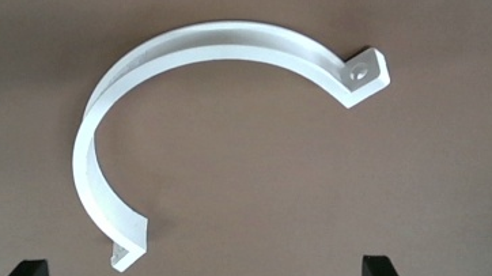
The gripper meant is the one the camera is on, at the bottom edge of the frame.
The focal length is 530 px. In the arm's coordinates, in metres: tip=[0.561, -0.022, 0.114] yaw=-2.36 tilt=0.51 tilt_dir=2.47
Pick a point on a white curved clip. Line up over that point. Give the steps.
White curved clip: pixel (212, 40)
Spot straight below the gripper: (204, 56)
Gap right in the picture ≈ 0.005 m
Gap up in the picture ≈ 0.016 m
Picture right, in the arm's axes = (cos(yaw), sin(yaw)) = (cos(-2.36), sin(-2.36)) = (-0.710, -0.704)
Picture up, in the arm's axes = (-sin(yaw), cos(yaw)) = (0.704, -0.710)
Move = gap right * picture right + gap up * picture up = 0.005 * (-0.710, -0.704) + 0.016 * (0.704, -0.710) = (0.008, -0.015) m
Target = tip + move = (0.561, -0.022) + (0.008, -0.015) = (0.569, -0.037) m
Length of the move = sqrt(0.008^2 + (-0.015)^2) = 0.017 m
Lined up already (within 0.02 m)? 0.017 < 0.02, so yes
